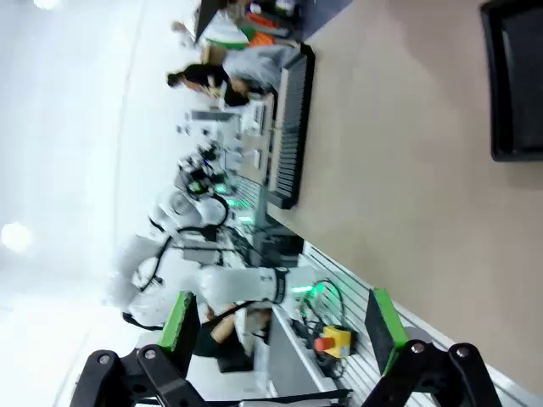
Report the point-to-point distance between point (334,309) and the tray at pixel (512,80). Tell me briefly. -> approx 0.81 meters
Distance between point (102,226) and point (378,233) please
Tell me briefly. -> They're about 5.33 meters apart.
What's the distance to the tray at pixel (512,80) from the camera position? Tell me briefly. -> 0.23 meters.
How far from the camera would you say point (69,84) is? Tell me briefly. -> About 4.05 meters from the camera.
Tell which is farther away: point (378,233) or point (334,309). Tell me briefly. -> Point (334,309), it's more distant.
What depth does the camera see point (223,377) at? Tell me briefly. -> It's about 3.12 meters away.
